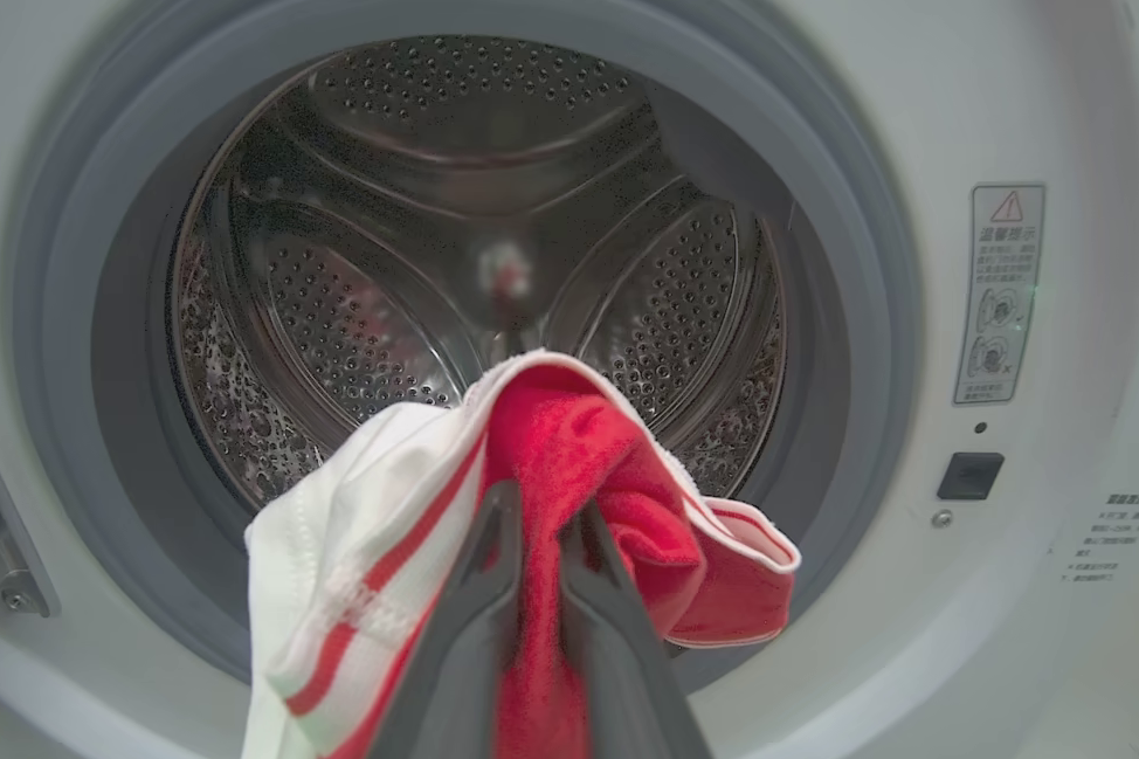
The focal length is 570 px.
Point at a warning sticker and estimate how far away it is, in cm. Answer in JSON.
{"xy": [1008, 202], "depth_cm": 17.5}
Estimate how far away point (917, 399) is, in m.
0.21
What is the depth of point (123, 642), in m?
0.23
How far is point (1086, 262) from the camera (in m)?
0.18
